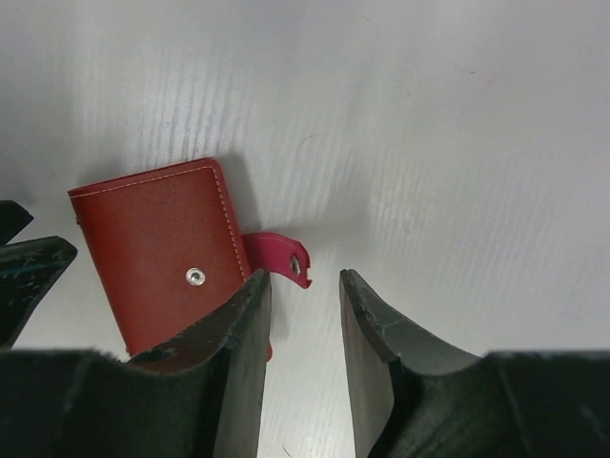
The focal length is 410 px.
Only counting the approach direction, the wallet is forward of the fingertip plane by 3.2 cm.
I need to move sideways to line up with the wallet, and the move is 6.1 cm left.
